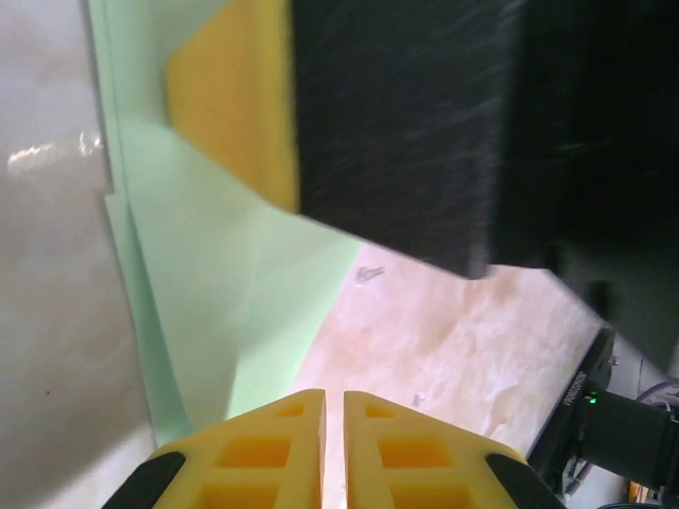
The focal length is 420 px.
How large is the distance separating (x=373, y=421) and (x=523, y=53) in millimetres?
62

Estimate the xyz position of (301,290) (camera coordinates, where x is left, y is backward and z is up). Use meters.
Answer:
(0.009, -0.123, -0.009)

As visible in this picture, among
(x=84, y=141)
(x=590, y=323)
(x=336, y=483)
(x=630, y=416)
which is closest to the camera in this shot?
(x=84, y=141)

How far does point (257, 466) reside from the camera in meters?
0.073

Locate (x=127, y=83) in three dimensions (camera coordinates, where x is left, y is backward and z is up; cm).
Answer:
(4.1, -8.2, 3.5)

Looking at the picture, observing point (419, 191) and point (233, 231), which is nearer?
point (419, 191)

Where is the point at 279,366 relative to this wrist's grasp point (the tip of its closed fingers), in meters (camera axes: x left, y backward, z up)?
(0.016, -0.028, 0.003)

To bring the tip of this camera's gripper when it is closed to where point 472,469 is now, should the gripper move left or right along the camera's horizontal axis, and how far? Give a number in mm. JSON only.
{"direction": "right", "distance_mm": 20}

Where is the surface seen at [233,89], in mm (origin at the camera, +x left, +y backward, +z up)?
(15, -65, 26)

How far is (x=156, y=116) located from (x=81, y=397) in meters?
0.060

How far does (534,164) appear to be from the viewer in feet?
0.200

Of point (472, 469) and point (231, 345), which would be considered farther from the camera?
point (231, 345)

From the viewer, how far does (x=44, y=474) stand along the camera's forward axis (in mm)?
82

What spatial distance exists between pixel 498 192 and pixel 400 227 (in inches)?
0.60

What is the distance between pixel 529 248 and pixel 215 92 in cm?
5.8

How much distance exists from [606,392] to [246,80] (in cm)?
39.0

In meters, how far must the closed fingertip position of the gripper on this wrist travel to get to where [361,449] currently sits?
0.028

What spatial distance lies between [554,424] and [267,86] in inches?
14.33

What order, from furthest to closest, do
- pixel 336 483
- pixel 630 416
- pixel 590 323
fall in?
pixel 590 323, pixel 630 416, pixel 336 483

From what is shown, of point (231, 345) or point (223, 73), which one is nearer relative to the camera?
point (223, 73)

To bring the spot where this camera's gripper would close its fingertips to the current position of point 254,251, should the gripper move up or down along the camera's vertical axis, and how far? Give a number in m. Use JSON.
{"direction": "up", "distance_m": 0.036}

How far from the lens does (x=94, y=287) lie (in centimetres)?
8.4

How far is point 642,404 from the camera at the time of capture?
1.050 ft

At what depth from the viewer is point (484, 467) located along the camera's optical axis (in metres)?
0.061

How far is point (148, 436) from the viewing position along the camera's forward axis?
9.7 cm

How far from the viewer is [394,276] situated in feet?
0.505

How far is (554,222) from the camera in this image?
0.204 ft
